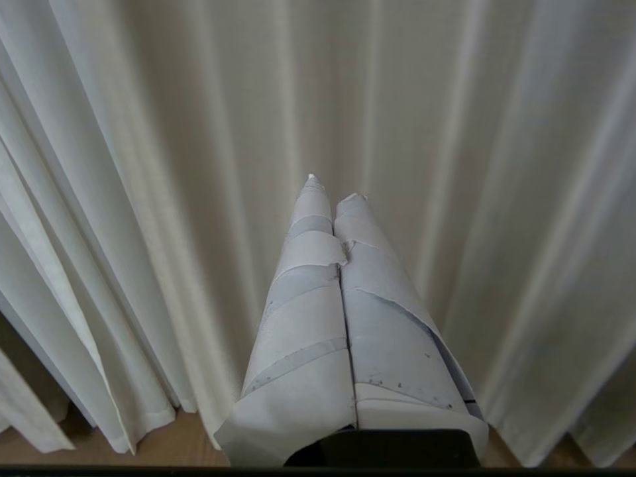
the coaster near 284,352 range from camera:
not in view
point 172,381 depth (from camera):
109.3 cm
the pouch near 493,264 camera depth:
no pouch visible
camera distance the wooden floor near 2,458 minus point 427,288:
28.8 cm
which farther point 71,198 vs point 11,63:
point 71,198
